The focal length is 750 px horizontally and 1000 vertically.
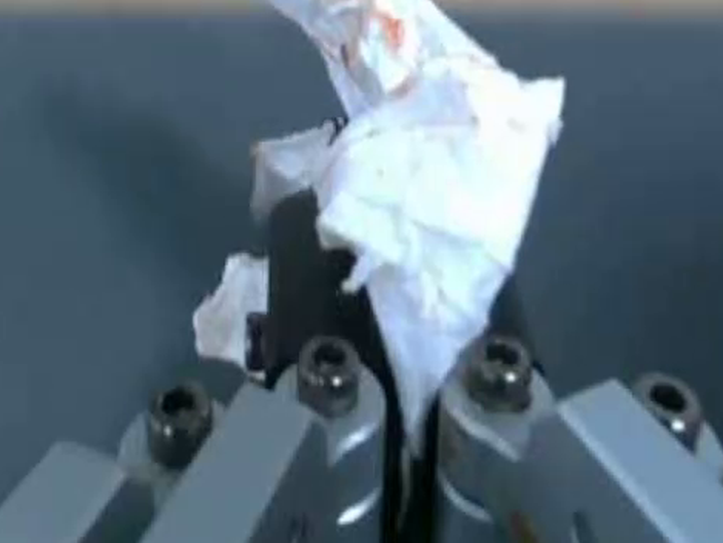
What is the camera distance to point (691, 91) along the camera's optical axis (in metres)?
0.200

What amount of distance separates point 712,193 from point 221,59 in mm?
124

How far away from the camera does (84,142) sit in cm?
17.5

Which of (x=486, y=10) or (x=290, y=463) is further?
(x=486, y=10)

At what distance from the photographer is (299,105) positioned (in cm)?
18.5

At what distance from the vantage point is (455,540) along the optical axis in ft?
0.335

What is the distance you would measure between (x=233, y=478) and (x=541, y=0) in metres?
0.168

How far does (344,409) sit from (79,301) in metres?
0.084

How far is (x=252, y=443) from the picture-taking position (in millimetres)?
81

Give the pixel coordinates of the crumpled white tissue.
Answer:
(400, 133)

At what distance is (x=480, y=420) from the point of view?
0.321 ft

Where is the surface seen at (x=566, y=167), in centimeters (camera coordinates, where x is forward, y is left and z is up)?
(18.4, -4.9, 1.9)

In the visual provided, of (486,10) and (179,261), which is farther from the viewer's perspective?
(486,10)

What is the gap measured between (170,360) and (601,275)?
0.311 ft

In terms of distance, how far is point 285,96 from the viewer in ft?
0.612

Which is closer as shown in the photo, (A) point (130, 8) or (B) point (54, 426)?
(B) point (54, 426)

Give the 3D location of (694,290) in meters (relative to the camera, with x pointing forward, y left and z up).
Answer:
(0.172, -0.073, -0.003)

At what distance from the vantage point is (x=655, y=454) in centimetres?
7.9
